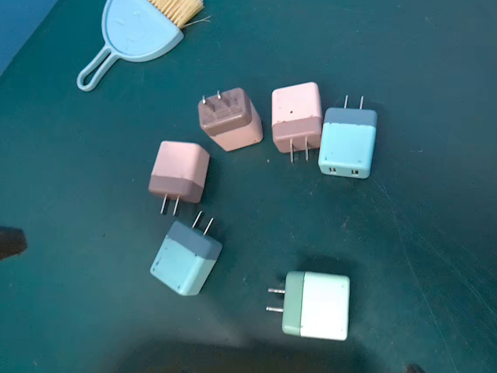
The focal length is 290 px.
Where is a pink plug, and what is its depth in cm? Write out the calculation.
Pixel: (298, 109)
Endpoints: (272, 123), (321, 121)
Size in pixels = sqrt((321 - 272)^2 + (123 - 121)^2) = 49 px
Real size ≈ 4.0 cm
Depth = focal length * real size / size in pixels = 290 * 4.0 / 49 = 23.7 cm
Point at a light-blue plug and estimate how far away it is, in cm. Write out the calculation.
Pixel: (347, 145)
Endpoints: (322, 132), (374, 140)
Size in pixels = sqrt((374 - 322)^2 + (140 - 132)^2) = 53 px
Real size ≈ 4.0 cm
Depth = focal length * real size / size in pixels = 290 * 4.0 / 53 = 21.9 cm
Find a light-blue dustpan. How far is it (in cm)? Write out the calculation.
Pixel: (141, 35)
Endpoints: (80, 89), (154, 6)
Size in pixels = sqrt((154 - 80)^2 + (89 - 6)^2) = 111 px
Real size ≈ 12.0 cm
Depth = focal length * real size / size in pixels = 290 * 12.0 / 111 = 31.4 cm
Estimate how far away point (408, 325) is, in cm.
21.4
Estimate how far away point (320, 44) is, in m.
0.28
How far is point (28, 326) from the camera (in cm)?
28.3
